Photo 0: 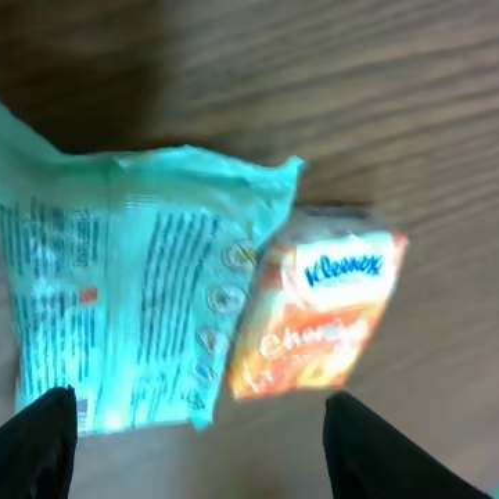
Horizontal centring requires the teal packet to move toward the right.
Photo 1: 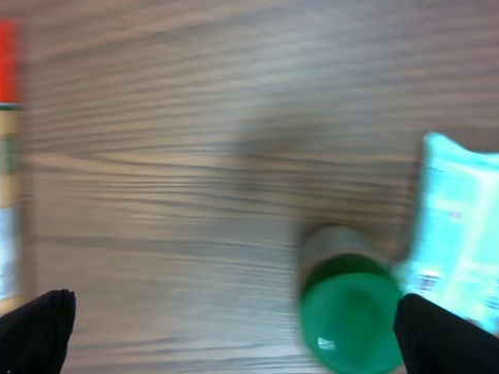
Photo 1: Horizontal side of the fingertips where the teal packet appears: right
